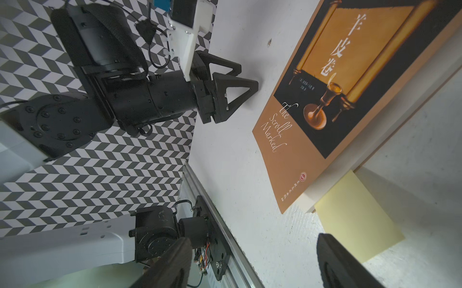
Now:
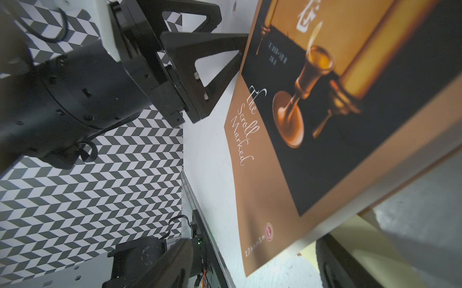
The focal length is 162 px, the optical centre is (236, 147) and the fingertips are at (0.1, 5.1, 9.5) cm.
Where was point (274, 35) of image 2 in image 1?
[304, 75]
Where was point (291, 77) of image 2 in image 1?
[317, 96]
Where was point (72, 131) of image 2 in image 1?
[148, 113]
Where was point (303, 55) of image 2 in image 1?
[325, 86]
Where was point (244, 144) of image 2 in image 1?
[276, 138]
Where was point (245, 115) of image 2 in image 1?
[277, 120]
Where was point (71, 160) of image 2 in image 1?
[136, 132]
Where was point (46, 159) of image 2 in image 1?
[127, 127]
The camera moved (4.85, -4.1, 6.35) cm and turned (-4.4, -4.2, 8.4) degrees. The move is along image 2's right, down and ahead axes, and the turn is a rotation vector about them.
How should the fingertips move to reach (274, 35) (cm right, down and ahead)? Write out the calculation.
In image 1: (304, 75)
Lens distortion: small
Corrected for the turn = (304, 75) rotated by (4.4, 4.2, -8.4) degrees = (308, 46)
Disparity in x = 308 - 274 = 34 px
Pixels from centre = 308 - 236 = 72 px
Depth = (focal length · move right - pixels from centre · move ahead) / disparity = (162 · 4.85 - 72 · 6.35) / 34 = (785.7 - 457.2) / 34 = 328.5 / 34 = 9.7 cm
Right of the camera ≈ 2.3 cm
Down from the camera ≈ -6.3 cm
Offset = (right, down, depth) - fingertips = (2.3, -6.3, 9.7) - (0.1, 5.1, 9.5) = (2.2, -11.4, 0.2) cm
Between the fingers? no
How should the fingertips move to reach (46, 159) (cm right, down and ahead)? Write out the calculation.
In image 1: (127, 127)
Lens distortion: small
Corrected for the turn = (127, 127) rotated by (4.4, 4.2, -8.4) degrees = (140, 130)
Disparity in x = 140 - 46 = 94 px
Pixels from centre = 140 - 236 = -96 px
Depth = (focal length · move right - pixels from centre · move ahead) / disparity = (162 · 4.85 - (-96) · 6.35) / 94 = (785.7 - (-609.6)) / 94 = 1395.3 / 94 = 14.8 cm
Right of the camera = (x - centre x) · depth / focal length = (46 - 236) · 14.8 / 162 = -17.4 cm
Down from the camera = (y - centre y) · depth / focal length = (159 - 147) · 14.8 / 162 = 1.1 cm
Offset = (right, down, depth) - fingertips = (-17.4, 1.1, 14.8) - (0.1, 5.1, 9.5) = (-17.5, -4.0, 5.3) cm
Between the fingers? no
